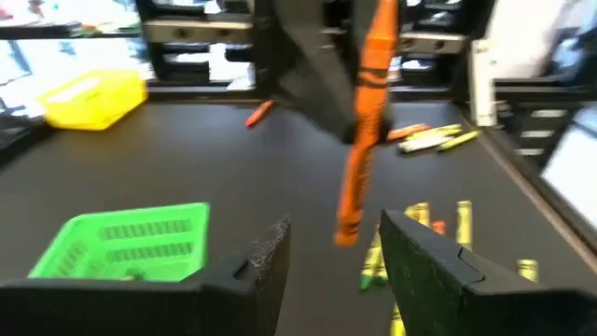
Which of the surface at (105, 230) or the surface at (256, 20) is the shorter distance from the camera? surface at (256, 20)
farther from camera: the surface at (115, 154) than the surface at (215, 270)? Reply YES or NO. YES
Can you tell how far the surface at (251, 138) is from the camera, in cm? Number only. 47.2
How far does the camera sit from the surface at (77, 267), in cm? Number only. 23.7
